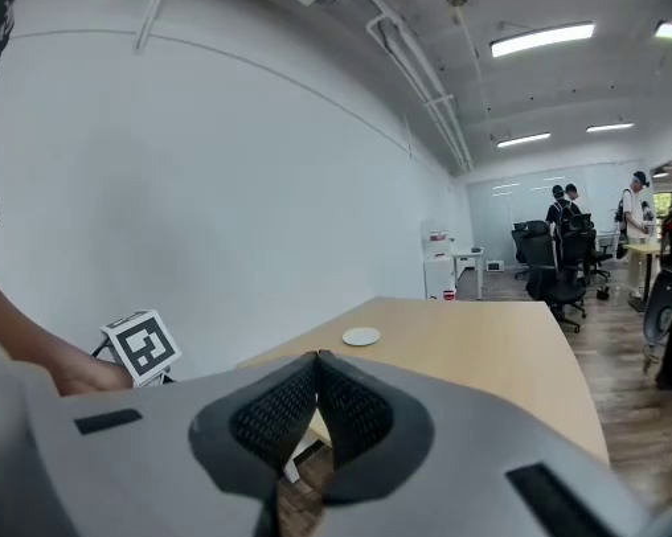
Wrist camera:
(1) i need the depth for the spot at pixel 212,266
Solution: 0.59 m.
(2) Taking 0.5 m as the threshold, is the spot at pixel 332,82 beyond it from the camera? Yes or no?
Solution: yes
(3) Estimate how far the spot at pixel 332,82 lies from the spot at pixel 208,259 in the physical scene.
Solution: Just about 1.44 m.
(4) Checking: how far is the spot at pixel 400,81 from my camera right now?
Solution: Depth: 2.00 m.
